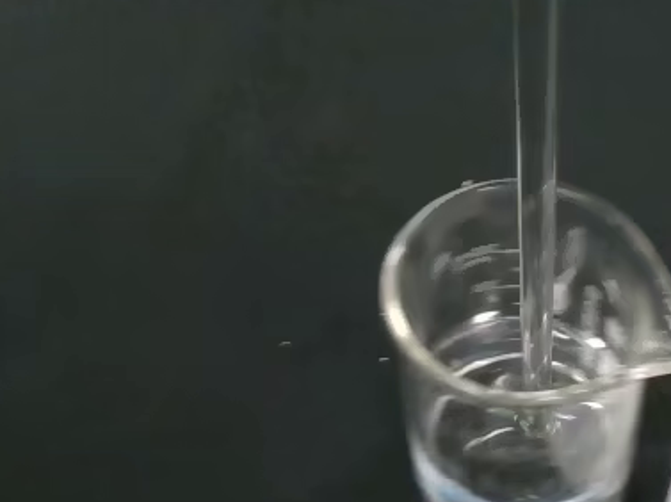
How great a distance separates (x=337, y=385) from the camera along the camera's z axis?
36.1 centimetres

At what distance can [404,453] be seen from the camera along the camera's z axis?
343mm

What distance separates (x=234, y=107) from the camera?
0.45 m

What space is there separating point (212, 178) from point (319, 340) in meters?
0.09

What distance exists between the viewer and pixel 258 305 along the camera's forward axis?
1.257 feet

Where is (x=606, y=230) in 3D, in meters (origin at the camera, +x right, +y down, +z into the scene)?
(0.071, -0.005, 0.281)

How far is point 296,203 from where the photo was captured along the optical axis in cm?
41.1

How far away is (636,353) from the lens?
272mm

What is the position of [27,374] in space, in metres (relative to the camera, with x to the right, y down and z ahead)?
(-0.104, 0.042, 0.375)

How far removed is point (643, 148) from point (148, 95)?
20.1 cm

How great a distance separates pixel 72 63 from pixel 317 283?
163 mm

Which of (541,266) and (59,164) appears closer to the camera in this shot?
(541,266)

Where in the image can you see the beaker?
(524, 481)

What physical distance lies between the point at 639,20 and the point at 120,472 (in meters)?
0.28

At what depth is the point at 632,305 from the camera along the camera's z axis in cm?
28.1

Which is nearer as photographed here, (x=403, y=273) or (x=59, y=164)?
(x=403, y=273)

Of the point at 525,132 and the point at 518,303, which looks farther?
the point at 525,132

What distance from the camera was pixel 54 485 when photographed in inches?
13.72
